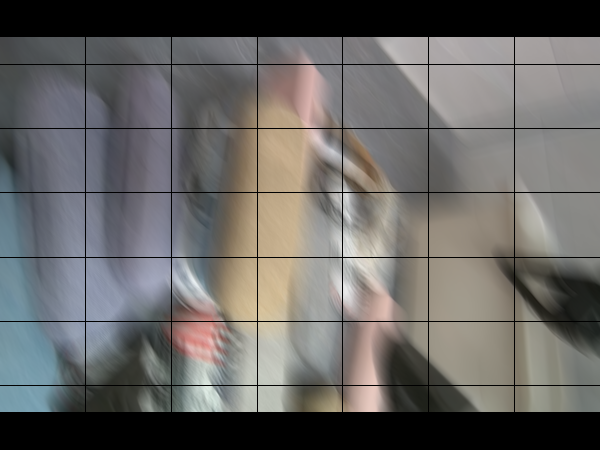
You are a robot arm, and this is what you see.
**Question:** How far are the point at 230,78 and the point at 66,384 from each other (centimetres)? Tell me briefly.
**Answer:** Straight line: 29 cm.

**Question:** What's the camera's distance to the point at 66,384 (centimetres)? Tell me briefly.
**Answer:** Close to 19 cm.

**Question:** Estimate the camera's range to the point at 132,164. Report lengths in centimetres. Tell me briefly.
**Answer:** About 18 cm.

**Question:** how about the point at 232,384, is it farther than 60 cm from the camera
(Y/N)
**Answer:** N

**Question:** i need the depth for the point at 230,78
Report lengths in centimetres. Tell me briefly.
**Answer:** 30 cm.

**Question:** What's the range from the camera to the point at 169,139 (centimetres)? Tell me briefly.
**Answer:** Maybe 20 cm.

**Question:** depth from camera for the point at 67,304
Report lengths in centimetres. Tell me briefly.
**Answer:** 15 cm.

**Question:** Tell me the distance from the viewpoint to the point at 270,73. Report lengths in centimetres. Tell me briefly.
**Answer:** Around 35 cm.

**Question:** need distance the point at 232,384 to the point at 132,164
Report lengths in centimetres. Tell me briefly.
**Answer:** 19 cm

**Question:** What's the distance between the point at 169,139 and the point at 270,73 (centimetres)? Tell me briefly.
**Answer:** roughly 20 cm

